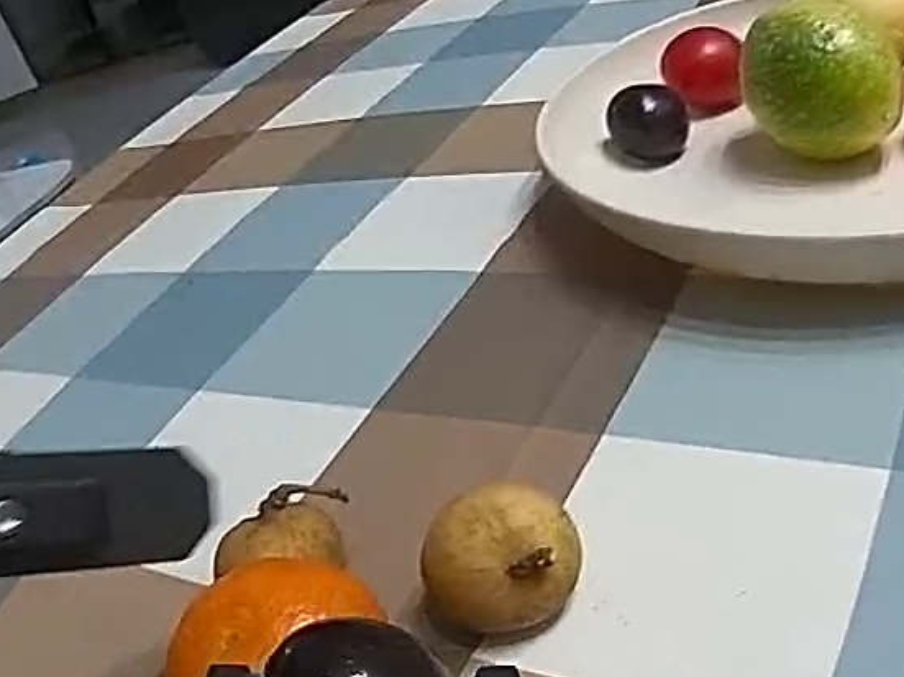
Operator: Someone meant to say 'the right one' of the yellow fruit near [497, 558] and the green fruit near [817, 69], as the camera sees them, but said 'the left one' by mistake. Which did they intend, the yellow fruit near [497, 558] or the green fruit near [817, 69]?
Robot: The green fruit
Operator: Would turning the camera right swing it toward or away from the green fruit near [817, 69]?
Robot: Toward
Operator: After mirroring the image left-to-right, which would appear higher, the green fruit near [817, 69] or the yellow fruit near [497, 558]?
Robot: The green fruit
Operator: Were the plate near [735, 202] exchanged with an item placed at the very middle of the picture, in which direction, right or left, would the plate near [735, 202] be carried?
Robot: Left
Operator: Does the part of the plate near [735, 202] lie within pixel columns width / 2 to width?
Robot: Yes
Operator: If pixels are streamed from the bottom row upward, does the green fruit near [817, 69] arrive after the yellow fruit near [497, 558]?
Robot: Yes
